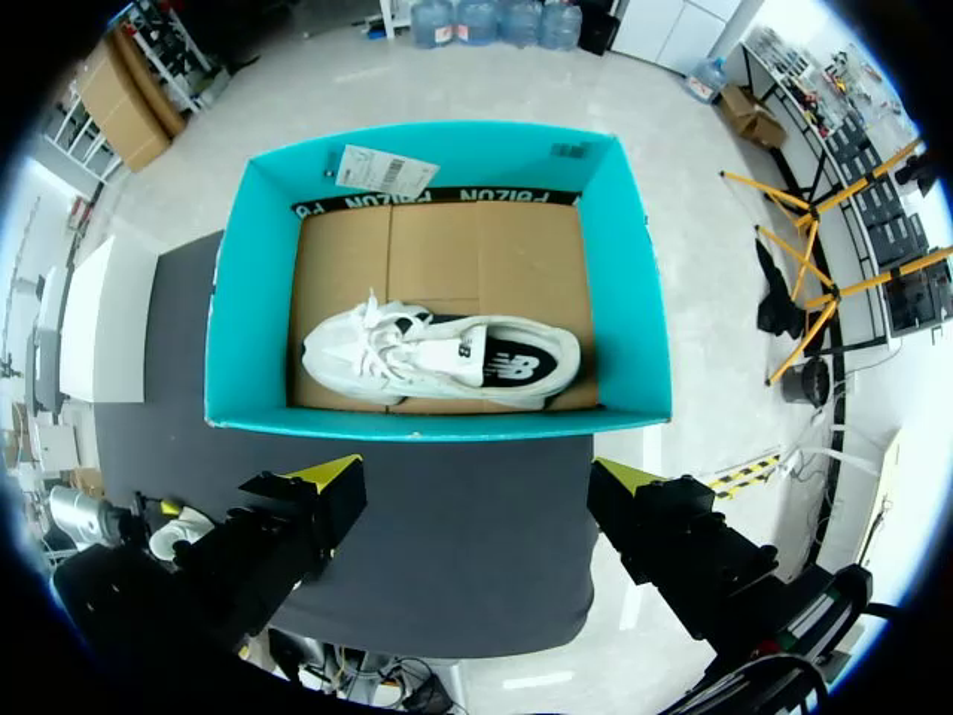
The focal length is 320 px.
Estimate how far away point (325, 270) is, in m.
0.37
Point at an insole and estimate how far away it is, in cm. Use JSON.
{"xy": [511, 364], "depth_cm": 32.1}
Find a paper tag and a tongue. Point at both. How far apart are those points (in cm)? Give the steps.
Paper tag: pixel (373, 170), depth ≈ 30.5 cm
Tongue: pixel (457, 356), depth ≈ 26.3 cm
Offset in the image plane ≈ 23.6 cm
Depth offset = 30.5 − 26.3 = 4.2 cm
Total distance = √(offset in the image plane² + depth offset²) = √(23.6² + 4.2²) = 24.0 cm
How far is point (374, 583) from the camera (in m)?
0.33
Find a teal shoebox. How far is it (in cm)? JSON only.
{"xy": [484, 160], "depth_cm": 30.3}
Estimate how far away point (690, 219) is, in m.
1.26
